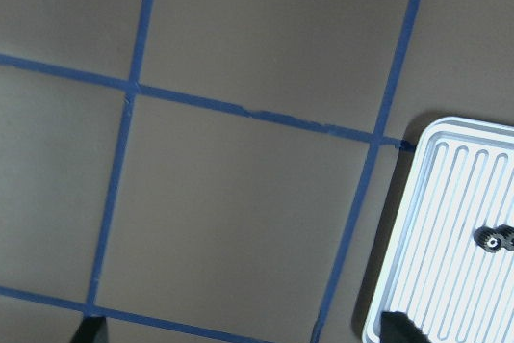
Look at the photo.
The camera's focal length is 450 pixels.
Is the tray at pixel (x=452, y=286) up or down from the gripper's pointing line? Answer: down
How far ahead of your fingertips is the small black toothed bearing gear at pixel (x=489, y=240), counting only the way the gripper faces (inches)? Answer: 11.0 in
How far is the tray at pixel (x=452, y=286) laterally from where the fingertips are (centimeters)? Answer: right by 24.1 cm
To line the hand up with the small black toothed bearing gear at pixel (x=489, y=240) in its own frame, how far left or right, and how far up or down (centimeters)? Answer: right by 26.6 cm and down by 4.9 cm
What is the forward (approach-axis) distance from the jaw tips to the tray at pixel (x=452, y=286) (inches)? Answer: 11.6 in
